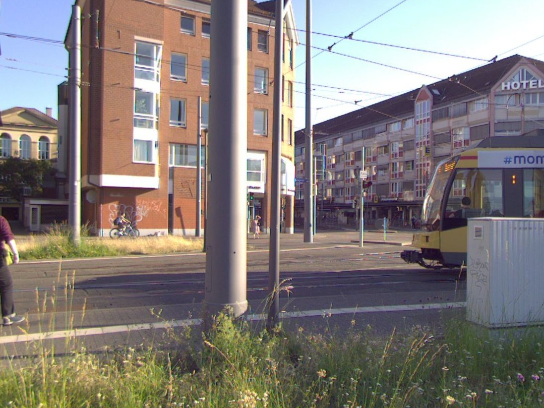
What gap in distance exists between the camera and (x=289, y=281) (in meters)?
10.1

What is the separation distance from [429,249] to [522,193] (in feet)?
13.9

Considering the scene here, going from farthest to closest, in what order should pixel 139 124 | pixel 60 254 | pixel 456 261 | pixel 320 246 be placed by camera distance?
pixel 139 124 → pixel 320 246 → pixel 60 254 → pixel 456 261

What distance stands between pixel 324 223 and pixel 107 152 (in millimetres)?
29966

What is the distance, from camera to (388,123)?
250 ft

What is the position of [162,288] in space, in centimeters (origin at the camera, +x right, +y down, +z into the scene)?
(-202, 151, 908)

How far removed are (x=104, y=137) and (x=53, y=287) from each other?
25.5 m

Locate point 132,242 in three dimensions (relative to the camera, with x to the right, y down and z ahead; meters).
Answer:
(-5.95, 1.56, 20.99)

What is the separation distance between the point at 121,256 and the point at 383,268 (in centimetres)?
802

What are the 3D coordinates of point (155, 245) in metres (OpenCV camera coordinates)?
(-4.72, 1.61, 20.05)

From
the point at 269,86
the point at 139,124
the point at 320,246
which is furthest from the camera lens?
the point at 139,124

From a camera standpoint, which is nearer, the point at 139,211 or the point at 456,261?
the point at 456,261

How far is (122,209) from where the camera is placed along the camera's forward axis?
113 ft

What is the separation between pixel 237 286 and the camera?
8971mm

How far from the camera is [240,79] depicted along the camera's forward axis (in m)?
4.47

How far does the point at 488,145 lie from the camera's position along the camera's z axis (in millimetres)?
11225

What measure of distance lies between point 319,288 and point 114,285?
3851 mm

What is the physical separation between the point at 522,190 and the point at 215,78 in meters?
11.9

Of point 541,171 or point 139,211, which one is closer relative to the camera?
point 541,171

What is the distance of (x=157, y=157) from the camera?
35.6 m

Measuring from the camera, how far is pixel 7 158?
265 feet

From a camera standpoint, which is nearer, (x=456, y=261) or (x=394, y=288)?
(x=456, y=261)

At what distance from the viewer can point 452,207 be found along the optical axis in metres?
11.4
